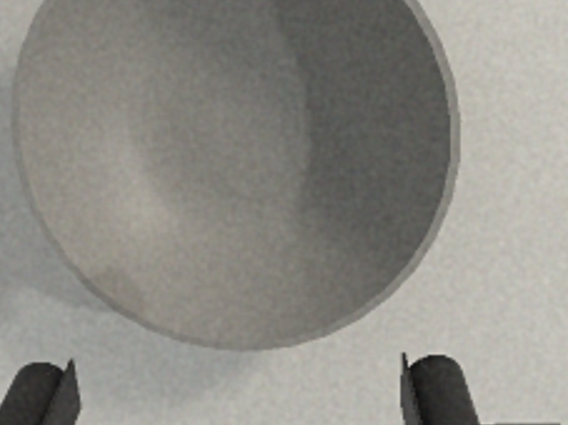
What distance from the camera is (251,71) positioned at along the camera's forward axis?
26.2 centimetres

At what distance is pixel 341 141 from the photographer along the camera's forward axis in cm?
26.5

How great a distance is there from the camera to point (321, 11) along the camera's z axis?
24.6 cm

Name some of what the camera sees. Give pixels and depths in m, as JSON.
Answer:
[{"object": "bowl", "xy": [236, 126], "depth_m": 0.269}]

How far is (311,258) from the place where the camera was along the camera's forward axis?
0.267 m

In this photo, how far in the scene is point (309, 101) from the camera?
10.34 inches

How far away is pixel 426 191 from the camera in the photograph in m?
0.237
